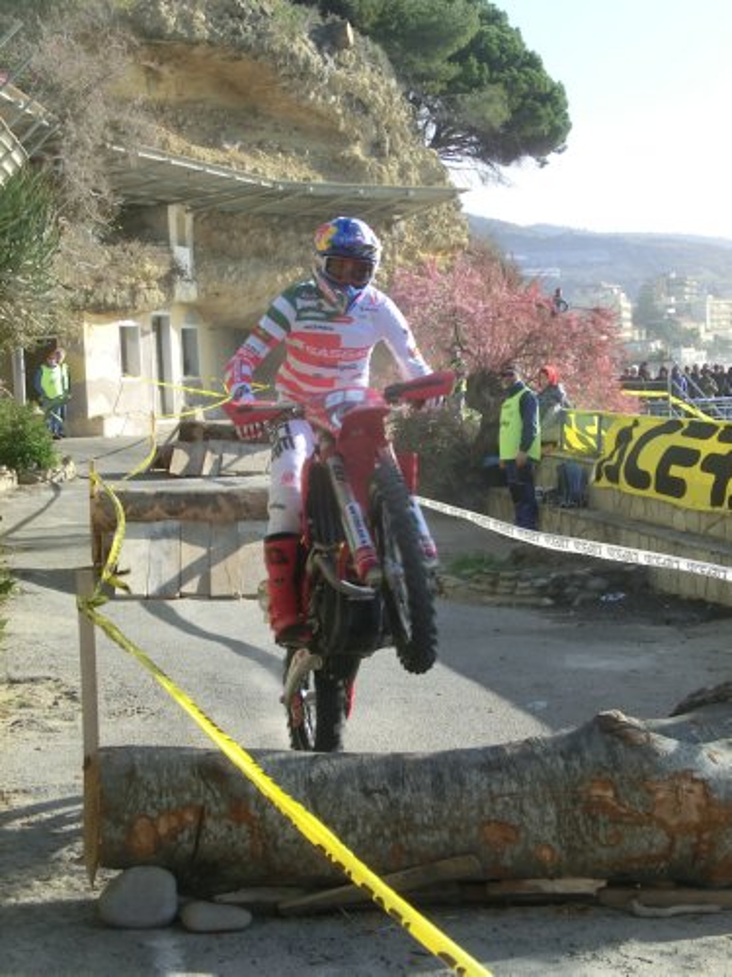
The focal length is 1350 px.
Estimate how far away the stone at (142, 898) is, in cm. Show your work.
Edge pixels: (97, 900), (178, 899)
Real size ≈ 22.9 cm
Size in pixels = √((178 - 97)² + (900 - 899)²) = 81 px
Depth = focal length × real size / size in pixels = 1350 × 22.9 / 81 = 381.7 cm
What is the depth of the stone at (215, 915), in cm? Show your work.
Edge pixels: (179, 917), (252, 917)
Real size ≈ 20.7 cm
Size in pixels = 252 - 179 = 73 px
Depth = focal length × real size / size in pixels = 1350 × 20.7 / 73 = 382.8 cm
